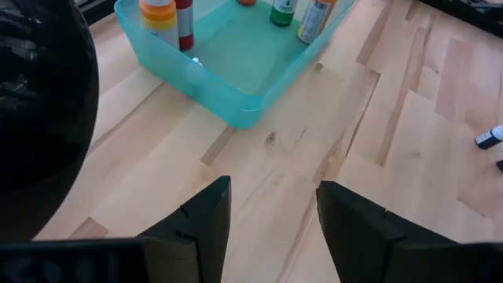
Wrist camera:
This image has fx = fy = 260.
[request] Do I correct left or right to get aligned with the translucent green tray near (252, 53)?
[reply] left
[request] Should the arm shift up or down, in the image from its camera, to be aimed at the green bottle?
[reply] up
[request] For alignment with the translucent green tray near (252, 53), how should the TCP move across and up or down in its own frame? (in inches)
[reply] 0.5 in left; 2.1 in up
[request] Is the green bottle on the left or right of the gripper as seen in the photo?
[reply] right
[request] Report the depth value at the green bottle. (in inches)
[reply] 14.7 in
